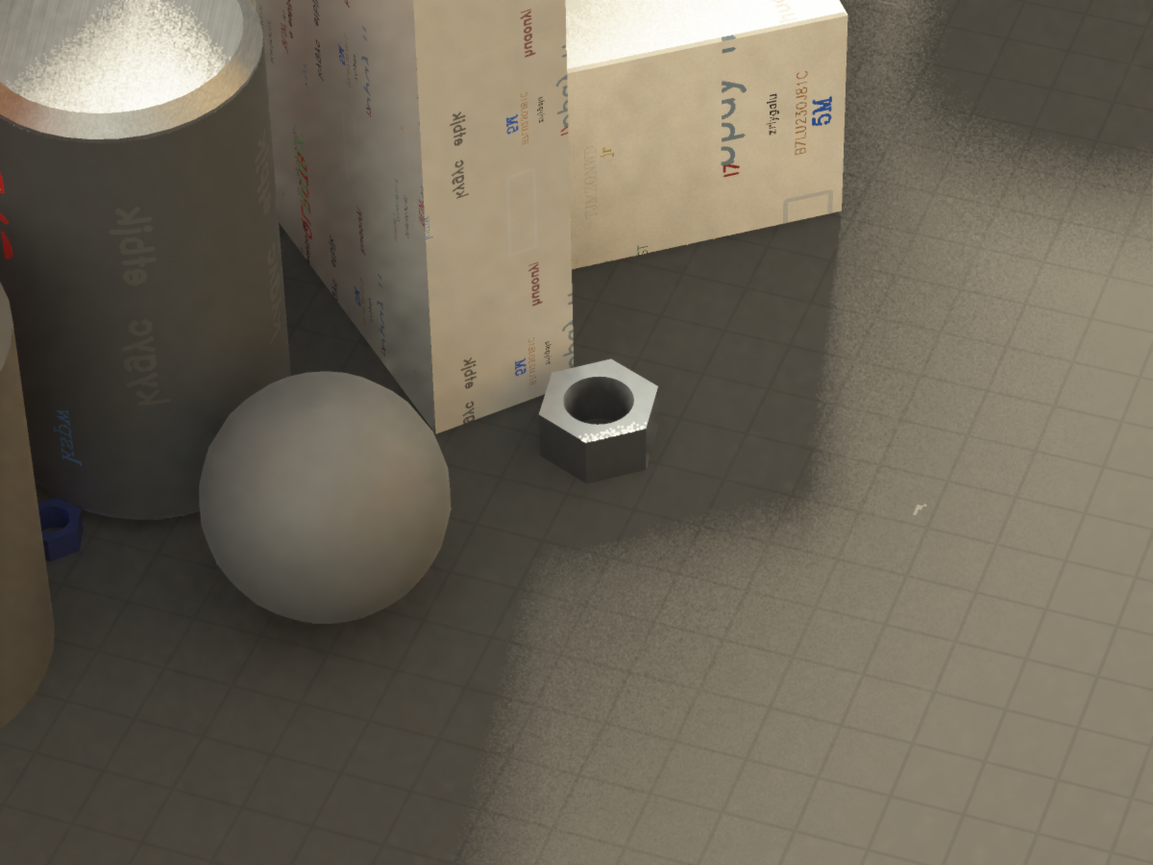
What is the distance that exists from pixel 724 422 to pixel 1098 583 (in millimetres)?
101

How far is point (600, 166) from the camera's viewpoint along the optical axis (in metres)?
1.09

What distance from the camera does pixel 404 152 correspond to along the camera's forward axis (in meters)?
1.01

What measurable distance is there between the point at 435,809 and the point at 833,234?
0.21m

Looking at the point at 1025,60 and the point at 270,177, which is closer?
the point at 270,177

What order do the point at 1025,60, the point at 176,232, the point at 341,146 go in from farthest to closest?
the point at 1025,60 → the point at 341,146 → the point at 176,232

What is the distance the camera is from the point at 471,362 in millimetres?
1055

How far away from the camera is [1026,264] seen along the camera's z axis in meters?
1.11

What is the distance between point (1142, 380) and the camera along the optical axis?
1075mm

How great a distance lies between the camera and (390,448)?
38.90 inches

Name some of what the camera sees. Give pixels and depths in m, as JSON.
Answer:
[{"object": "ball", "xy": [325, 497], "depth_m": 0.981}]

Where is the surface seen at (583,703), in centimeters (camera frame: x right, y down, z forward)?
(0.2, 6.0, 100.0)

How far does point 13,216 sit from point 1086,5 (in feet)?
1.08

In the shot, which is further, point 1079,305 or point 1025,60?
point 1025,60

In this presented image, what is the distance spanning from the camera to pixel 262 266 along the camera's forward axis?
3.321 feet

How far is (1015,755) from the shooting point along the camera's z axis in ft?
3.24

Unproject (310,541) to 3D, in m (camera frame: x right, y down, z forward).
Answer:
(-0.058, 0.024, 0.982)

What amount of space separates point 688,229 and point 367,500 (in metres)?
0.16
